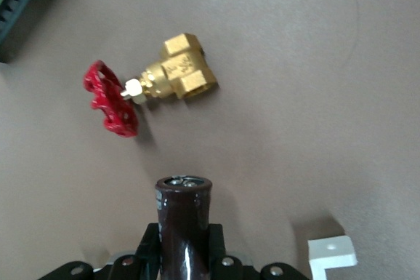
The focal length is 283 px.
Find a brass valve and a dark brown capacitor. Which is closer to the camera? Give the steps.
Brass valve: pixel (163, 82), depth ≈ 17.3 cm
Dark brown capacitor: pixel (182, 245), depth ≈ 13.6 cm
Compare the depths: 13.6 < 17.3
Closer: dark brown capacitor
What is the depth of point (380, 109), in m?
0.167
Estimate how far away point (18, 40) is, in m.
0.228
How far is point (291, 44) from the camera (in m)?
0.175
